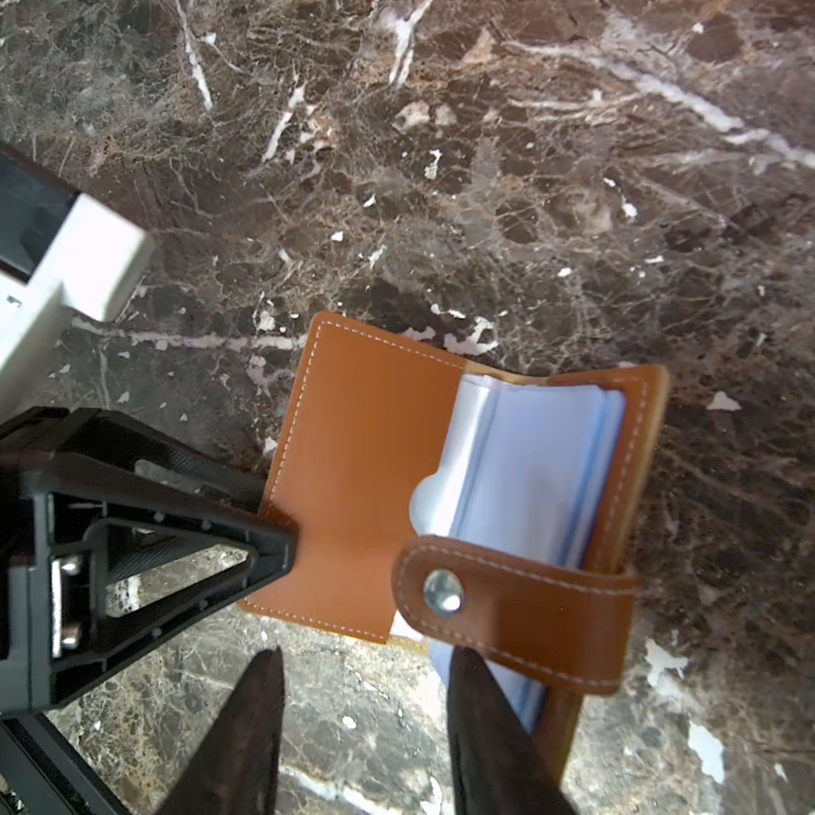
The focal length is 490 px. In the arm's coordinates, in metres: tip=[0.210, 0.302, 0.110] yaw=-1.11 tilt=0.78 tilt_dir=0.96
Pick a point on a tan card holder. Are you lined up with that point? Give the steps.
Tan card holder: at (542, 617)
Going straight down, the gripper lands at: (468, 592)
Error right in the picture ≈ 0.034 m
Error up in the picture ≈ 0.009 m, ignoring height (the point only appears below the landing spot because of the viewpoint)
Picture right, in the arm's axes = (cos(yaw), sin(yaw)) = (cos(-1.11), sin(-1.11)) = (0.445, -0.896)
Picture up, in the arm's axes = (-sin(yaw), cos(yaw)) = (0.896, 0.445)
Move = error right * picture right + error up * picture up = 0.034 * (0.445, -0.896) + 0.009 * (0.896, 0.445) = (0.023, -0.026) m
Target = tip + move = (0.210, 0.302) + (0.023, -0.026) = (0.233, 0.276) m
Distance to move = sqrt(0.023^2 + (-0.026)^2) = 0.035 m
Lined up (within 0.02 m)? 0.035 >= 0.02, so no
